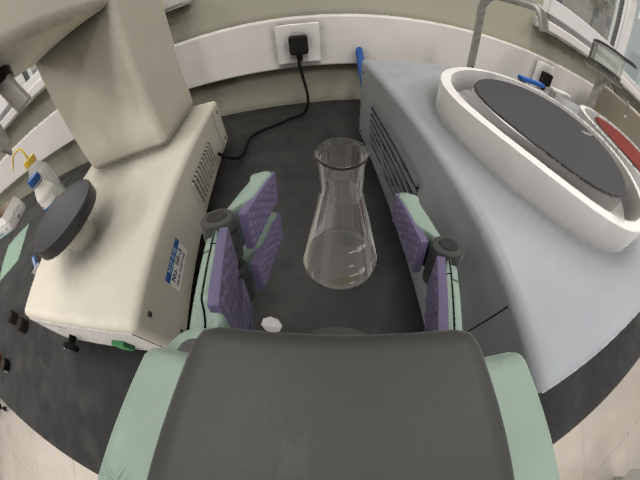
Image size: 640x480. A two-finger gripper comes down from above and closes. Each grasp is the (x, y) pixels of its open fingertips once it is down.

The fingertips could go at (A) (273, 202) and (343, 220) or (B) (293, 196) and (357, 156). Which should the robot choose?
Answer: B

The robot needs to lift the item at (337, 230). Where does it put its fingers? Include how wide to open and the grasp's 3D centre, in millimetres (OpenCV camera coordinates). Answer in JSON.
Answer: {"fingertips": [[302, 195], [380, 196]], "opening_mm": 59, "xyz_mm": [16, -33, 184]}

